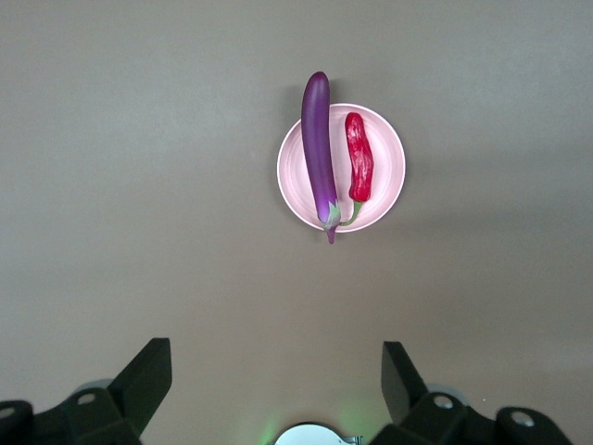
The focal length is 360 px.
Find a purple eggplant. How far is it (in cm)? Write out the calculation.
Pixel: (316, 97)
Opposite edges: (312, 75), (326, 233)
Size in pixels = √((326 - 312)² + (233 - 75)²) = 159 px
Real size ≈ 23.2 cm
Depth = focal length × real size / size in pixels = 360 × 23.2 / 159 = 52.5 cm
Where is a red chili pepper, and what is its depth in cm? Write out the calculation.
Pixel: (359, 147)
Opposite edges: (356, 217), (360, 116)
Size in pixels = √((360 - 356)² + (217 - 116)²) = 101 px
Real size ≈ 15.7 cm
Depth = focal length × real size / size in pixels = 360 × 15.7 / 101 = 56.0 cm
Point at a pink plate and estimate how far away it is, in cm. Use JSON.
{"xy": [385, 146], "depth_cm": 56.3}
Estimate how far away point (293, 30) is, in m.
0.537
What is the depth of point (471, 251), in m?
0.611
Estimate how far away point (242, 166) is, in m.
0.589
